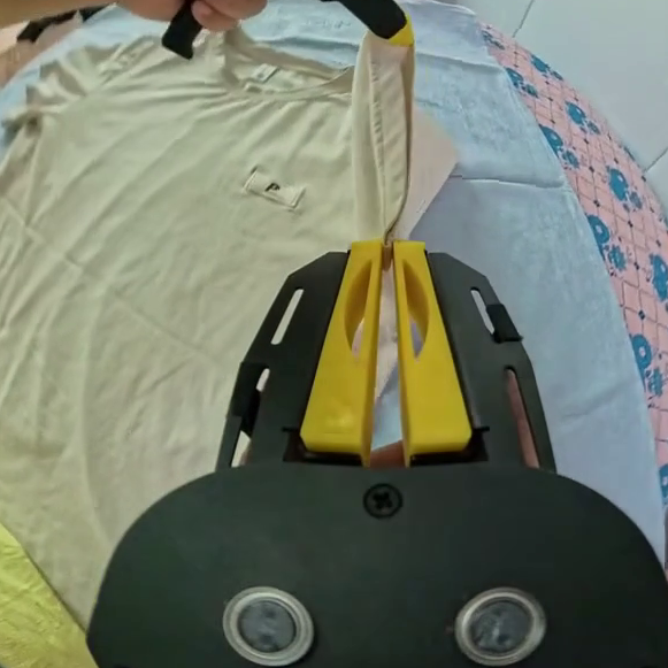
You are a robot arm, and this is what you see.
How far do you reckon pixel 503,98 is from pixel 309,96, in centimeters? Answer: 40.6 cm
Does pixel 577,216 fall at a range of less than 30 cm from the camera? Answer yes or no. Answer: no
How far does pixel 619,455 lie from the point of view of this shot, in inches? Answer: 12.8 in
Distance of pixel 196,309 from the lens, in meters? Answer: 0.329 m
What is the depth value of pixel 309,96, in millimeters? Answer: 416 mm
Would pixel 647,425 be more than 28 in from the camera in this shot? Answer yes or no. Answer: no
